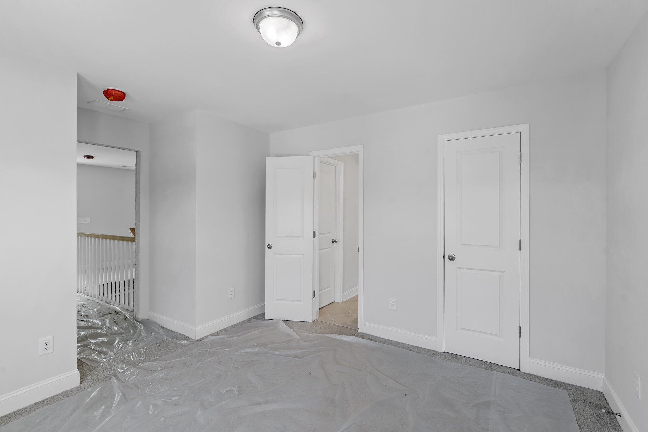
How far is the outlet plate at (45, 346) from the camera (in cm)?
207.8
